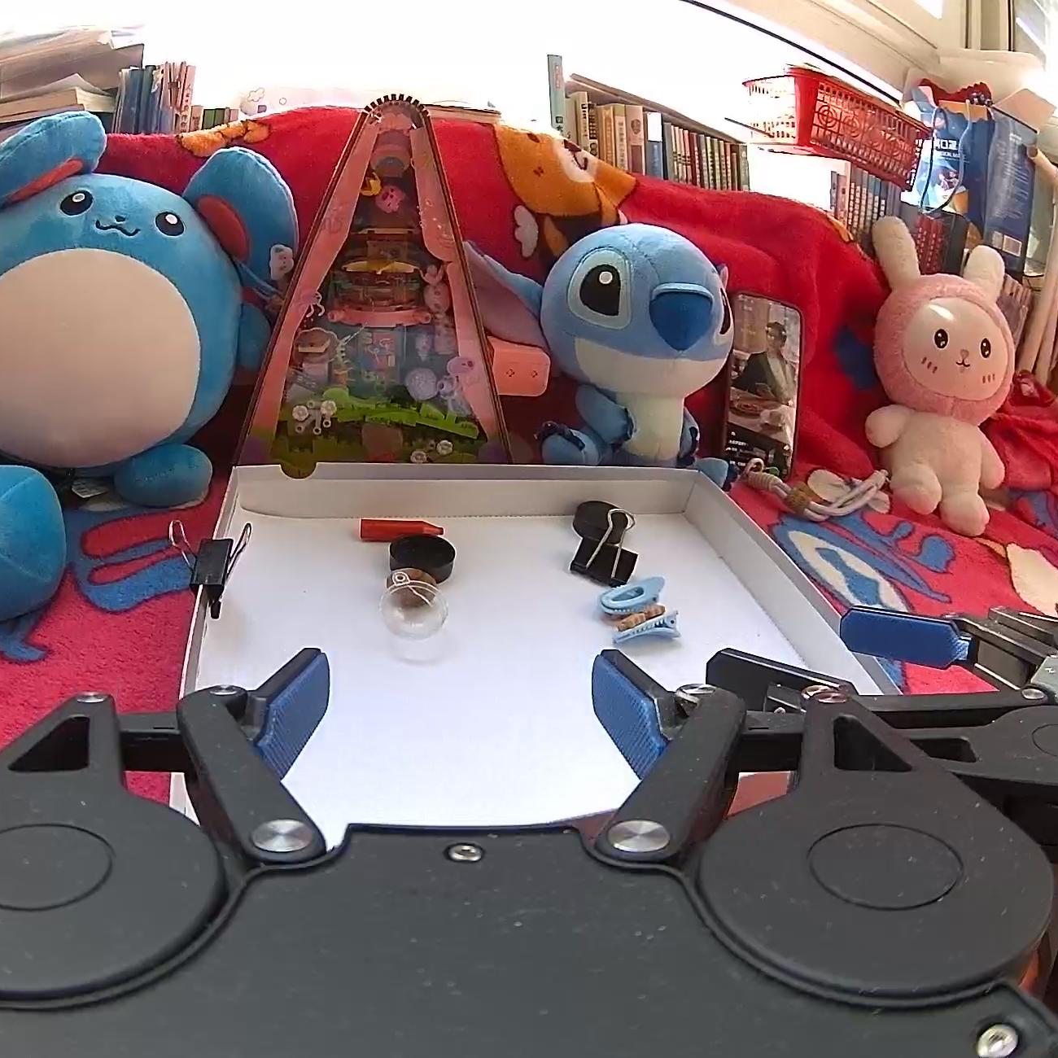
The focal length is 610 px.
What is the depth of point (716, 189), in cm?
49.2
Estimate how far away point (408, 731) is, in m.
0.226
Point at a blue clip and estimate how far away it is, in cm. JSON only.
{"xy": [632, 596], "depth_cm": 30.4}
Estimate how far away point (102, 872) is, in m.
0.046
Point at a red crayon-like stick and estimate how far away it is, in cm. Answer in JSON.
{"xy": [379, 531], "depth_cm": 32.9}
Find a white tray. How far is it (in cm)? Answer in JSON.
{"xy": [478, 732], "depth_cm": 23.1}
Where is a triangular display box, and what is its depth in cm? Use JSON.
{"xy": [379, 373], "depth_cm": 36.9}
